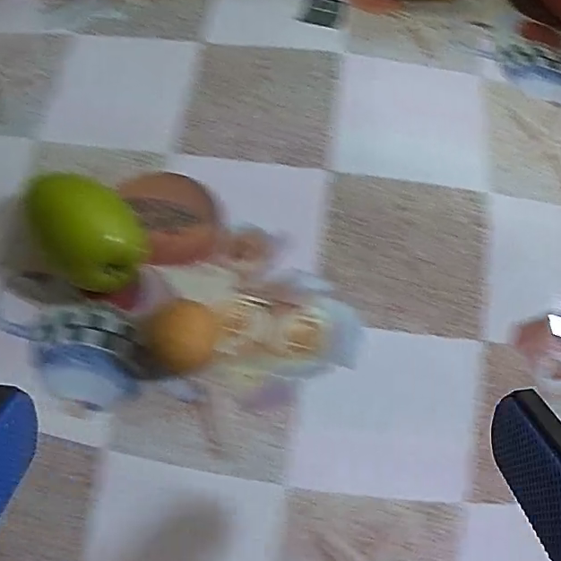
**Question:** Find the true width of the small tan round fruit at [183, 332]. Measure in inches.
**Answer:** 1.0 inches or so.

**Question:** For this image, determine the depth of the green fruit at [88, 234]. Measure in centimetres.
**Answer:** 18.5 centimetres or so.

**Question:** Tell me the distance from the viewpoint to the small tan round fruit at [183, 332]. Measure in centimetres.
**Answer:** About 18.1 centimetres from the camera.

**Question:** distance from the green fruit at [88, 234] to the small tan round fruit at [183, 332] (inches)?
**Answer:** Roughly 1.9 inches.

